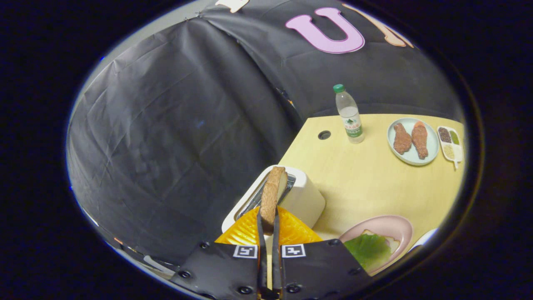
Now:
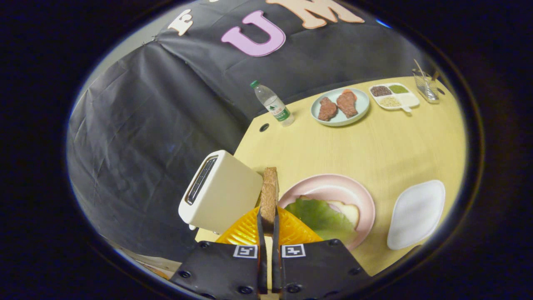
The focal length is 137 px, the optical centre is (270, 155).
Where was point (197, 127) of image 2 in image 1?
[243, 116]
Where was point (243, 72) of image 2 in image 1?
[310, 65]
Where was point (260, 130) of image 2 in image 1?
[319, 136]
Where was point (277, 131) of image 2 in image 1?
[343, 146]
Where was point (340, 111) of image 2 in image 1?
[414, 146]
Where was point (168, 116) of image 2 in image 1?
[210, 98]
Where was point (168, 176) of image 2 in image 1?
[199, 166]
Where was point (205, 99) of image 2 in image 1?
[257, 86]
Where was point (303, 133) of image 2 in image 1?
[374, 158]
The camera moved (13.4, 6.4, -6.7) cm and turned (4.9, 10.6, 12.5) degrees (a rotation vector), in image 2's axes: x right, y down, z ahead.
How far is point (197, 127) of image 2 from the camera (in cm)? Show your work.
In image 1: (243, 116)
Lens distortion: too large to triangulate
Depth by eye ~ 74.8 cm
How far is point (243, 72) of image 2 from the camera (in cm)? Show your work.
In image 1: (310, 65)
Lens distortion: too large to triangulate
Depth by eye ~ 60.2 cm
